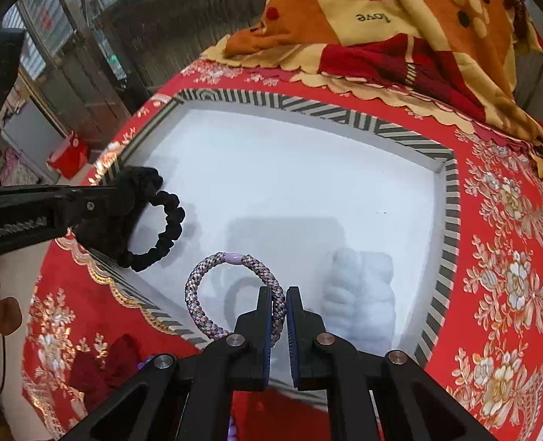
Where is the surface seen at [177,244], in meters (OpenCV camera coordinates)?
(-0.083, 0.020, 0.193)

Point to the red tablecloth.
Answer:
(505, 269)

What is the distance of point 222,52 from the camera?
0.364m

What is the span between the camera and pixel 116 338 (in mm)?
161

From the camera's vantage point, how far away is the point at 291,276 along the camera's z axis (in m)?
0.167

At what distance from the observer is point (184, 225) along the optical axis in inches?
7.89

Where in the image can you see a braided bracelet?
(211,295)

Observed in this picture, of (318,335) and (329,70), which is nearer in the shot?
(318,335)

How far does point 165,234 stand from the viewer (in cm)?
16.7

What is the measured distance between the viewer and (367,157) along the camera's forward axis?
8.16 inches

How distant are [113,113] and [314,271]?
1380 millimetres

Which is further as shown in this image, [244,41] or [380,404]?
[244,41]

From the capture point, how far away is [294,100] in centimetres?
21.3

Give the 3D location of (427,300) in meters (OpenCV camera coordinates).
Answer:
(0.110, 0.055, 0.130)

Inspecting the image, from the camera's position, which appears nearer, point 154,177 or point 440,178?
point 440,178

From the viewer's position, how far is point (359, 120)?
19.6 centimetres

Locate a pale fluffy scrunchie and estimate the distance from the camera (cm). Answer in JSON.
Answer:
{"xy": [362, 288], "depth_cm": 12.3}

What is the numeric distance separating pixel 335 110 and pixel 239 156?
0.348 feet

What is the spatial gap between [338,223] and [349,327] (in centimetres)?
8.9

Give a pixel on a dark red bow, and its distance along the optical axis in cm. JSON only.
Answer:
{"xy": [102, 367], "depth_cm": 14.3}

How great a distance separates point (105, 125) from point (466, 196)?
69.05 inches
